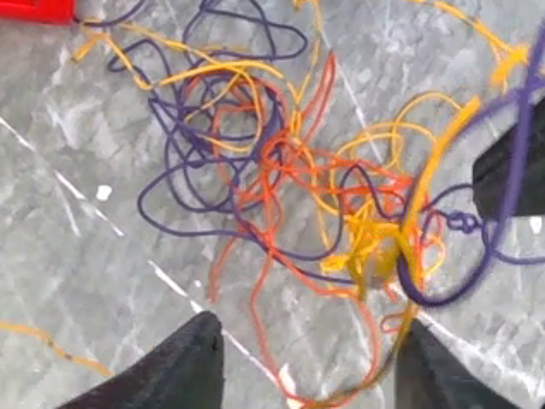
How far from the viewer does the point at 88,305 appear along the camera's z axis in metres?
0.344

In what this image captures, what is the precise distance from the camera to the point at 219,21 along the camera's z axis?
0.384 m

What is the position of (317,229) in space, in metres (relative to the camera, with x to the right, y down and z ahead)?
(0.024, 0.013, 0.384)

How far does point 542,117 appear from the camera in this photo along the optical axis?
0.548ft

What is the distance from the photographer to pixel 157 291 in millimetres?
354

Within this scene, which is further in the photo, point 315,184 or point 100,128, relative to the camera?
point 315,184

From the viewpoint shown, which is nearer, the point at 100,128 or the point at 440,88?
the point at 100,128

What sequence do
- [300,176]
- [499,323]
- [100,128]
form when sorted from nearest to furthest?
[100,128]
[300,176]
[499,323]

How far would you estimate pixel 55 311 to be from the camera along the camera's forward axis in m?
0.339

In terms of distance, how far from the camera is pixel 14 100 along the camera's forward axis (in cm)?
34.8

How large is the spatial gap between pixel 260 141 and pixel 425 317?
12.9cm

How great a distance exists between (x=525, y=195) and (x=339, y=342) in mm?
219

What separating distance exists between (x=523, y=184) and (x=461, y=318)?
24.5 centimetres

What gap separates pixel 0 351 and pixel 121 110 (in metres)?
0.122

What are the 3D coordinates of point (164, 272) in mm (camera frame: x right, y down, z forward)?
(-50, 33, 357)

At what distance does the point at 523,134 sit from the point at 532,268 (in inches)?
10.89

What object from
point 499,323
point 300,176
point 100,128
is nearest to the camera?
point 100,128

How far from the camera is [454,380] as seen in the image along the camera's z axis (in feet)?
0.340

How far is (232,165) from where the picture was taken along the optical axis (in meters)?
0.374

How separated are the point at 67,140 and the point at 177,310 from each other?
9.3 centimetres

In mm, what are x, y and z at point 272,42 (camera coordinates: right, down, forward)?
(1, -84, 391)

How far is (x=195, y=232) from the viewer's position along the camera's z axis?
1.195 ft

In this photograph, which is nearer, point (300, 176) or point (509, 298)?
point (300, 176)
